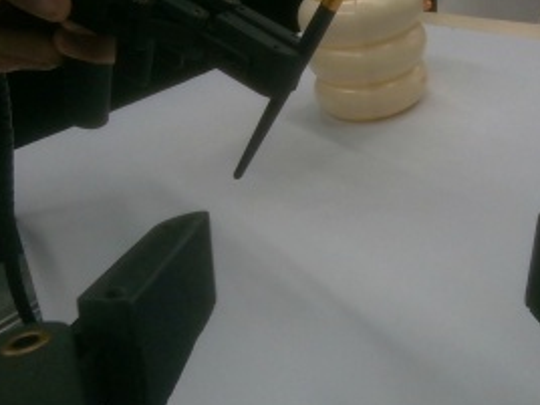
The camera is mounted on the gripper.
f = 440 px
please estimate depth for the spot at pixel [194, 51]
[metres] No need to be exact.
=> Looks like 0.20 m.
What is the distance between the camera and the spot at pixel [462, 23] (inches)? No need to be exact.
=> It's 22 in away.
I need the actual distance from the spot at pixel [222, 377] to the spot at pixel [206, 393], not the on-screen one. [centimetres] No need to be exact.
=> Around 1 cm, point to point.
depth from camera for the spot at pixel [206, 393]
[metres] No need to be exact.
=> Around 0.21 m.
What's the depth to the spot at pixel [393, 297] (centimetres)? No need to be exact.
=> About 22 cm from the camera.
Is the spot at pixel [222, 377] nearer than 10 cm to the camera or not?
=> no
